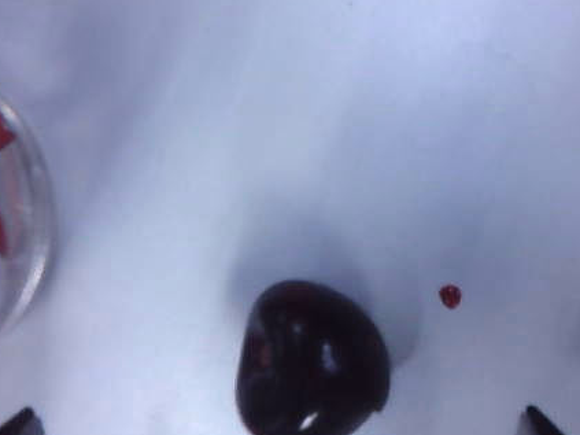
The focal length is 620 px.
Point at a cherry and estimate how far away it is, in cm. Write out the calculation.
Location: (313, 376)
Edge pixels: (242, 356), (388, 381)
Size in pixels = sqrt((388 - 242)^2 + (381 - 356)^2) = 148 px
Real size: about 2.8 cm
Depth = focal length * real size / size in pixels = 620 * 2.8 / 148 = 11.7 cm
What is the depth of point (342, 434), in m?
0.114
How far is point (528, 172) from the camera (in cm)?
12.3
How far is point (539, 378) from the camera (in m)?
0.124
